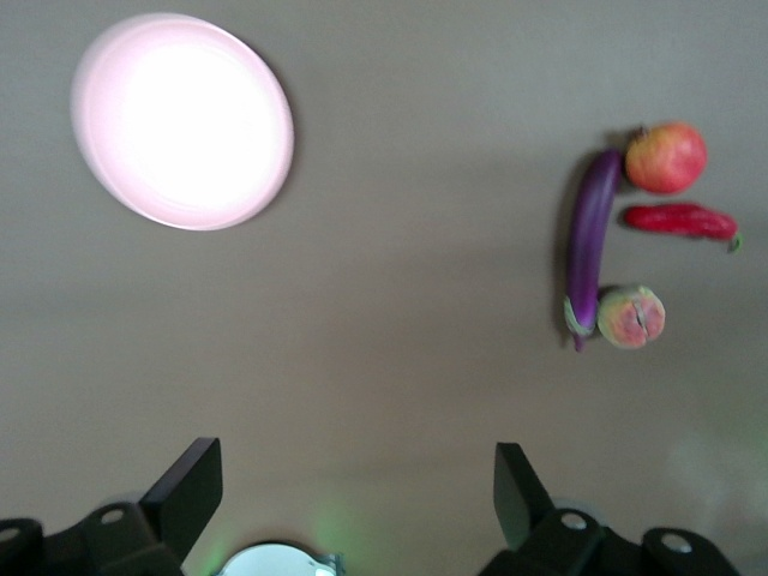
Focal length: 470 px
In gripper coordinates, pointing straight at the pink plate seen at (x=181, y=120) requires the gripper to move up.
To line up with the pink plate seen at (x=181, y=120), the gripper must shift left.
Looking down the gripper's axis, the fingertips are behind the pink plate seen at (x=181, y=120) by 12.7 inches.
